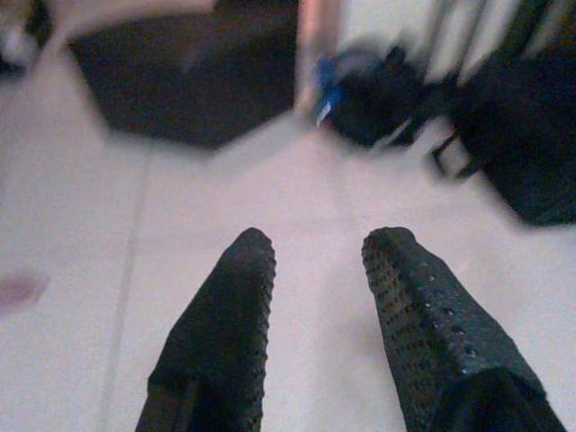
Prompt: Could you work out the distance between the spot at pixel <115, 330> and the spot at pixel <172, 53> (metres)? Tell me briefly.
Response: Approximately 0.642m.

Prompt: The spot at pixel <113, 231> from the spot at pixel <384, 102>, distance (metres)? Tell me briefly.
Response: ~0.771m

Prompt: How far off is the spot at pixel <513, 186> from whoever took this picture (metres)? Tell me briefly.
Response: It's 0.917m away.

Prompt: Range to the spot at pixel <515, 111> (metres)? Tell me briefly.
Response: I'd estimate 0.888m.

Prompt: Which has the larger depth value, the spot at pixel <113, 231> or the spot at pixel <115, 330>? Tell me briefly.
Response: The spot at pixel <113, 231>, by depth.

